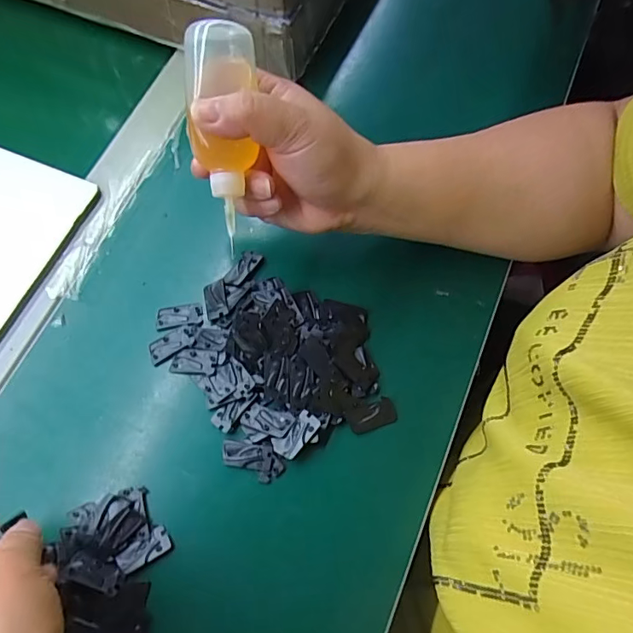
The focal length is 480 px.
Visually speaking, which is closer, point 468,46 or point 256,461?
point 256,461

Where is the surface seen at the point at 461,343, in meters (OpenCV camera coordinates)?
(0.106, 0.021, 0.359)

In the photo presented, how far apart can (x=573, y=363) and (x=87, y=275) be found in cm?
33.2

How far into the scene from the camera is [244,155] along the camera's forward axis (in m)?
0.289

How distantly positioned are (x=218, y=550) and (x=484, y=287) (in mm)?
266

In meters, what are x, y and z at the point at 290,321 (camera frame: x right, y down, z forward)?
(-0.019, 0.004, 0.351)

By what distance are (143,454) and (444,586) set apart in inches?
8.07

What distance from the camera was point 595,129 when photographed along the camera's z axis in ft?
1.128

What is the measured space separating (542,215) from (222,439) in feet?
0.875

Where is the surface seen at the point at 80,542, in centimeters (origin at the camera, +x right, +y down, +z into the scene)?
(-14.8, 14.2, 28.9)

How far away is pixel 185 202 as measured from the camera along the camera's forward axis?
399 millimetres

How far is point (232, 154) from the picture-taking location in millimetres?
286

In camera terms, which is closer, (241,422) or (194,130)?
(194,130)

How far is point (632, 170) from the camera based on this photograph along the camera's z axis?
322 millimetres

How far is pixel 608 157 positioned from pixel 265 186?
0.758ft

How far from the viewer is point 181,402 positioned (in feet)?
1.093

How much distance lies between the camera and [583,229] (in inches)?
13.88

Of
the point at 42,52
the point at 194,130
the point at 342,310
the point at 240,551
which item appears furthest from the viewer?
the point at 42,52

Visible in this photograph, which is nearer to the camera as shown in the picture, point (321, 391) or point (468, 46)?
point (321, 391)

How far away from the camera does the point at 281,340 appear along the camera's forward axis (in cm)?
33.6

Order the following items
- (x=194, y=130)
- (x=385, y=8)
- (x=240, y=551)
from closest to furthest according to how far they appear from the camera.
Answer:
1. (x=194, y=130)
2. (x=240, y=551)
3. (x=385, y=8)

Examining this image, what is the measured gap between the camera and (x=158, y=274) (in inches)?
14.73

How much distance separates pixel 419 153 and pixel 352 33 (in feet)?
0.779
